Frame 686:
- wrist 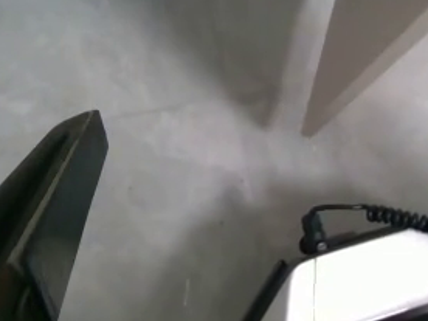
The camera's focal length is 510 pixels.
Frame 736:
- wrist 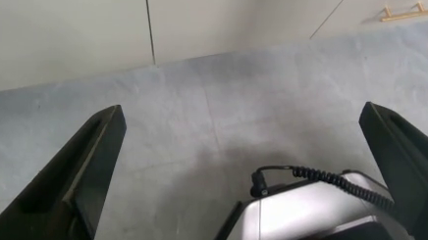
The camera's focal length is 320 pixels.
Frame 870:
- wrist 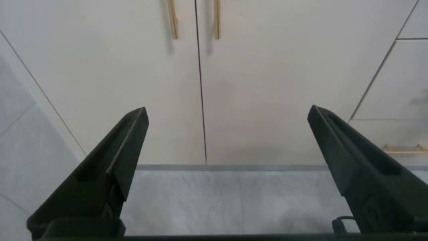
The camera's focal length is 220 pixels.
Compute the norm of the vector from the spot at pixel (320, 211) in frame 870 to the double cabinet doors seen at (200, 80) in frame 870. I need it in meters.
0.579
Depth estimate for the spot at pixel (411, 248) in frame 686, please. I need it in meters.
0.549
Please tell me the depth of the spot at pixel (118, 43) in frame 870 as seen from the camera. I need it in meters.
0.428
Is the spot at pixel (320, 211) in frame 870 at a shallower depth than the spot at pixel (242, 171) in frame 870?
Yes.
